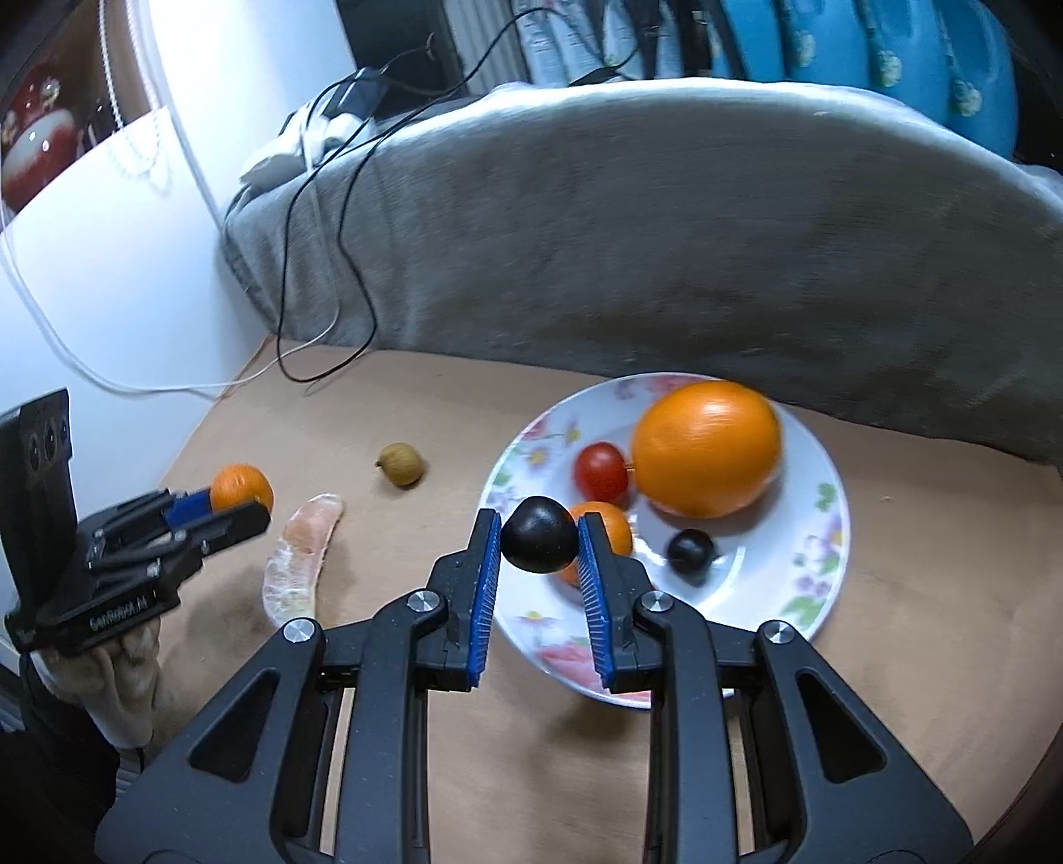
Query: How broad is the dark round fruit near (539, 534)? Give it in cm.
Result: about 2.3cm
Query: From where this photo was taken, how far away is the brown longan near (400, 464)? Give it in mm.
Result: about 247mm
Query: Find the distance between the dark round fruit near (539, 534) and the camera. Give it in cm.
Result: about 11.4cm
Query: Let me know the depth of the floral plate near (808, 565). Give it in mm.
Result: about 143mm
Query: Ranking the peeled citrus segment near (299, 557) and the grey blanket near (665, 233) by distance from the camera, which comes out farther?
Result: the peeled citrus segment
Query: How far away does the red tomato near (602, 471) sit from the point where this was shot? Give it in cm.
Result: about 20.1cm
